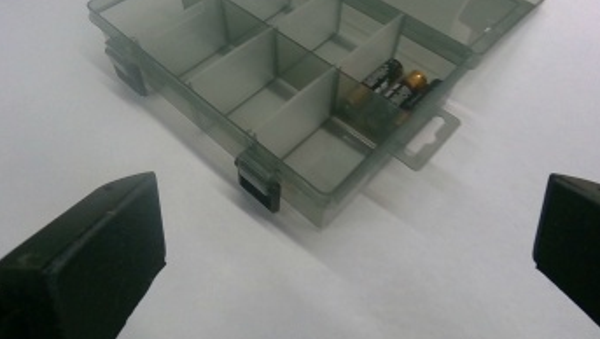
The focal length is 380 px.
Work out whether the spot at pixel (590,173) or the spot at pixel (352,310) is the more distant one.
The spot at pixel (590,173)

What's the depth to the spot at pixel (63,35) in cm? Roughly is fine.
28 cm

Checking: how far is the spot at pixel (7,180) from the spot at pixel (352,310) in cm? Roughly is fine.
20 cm

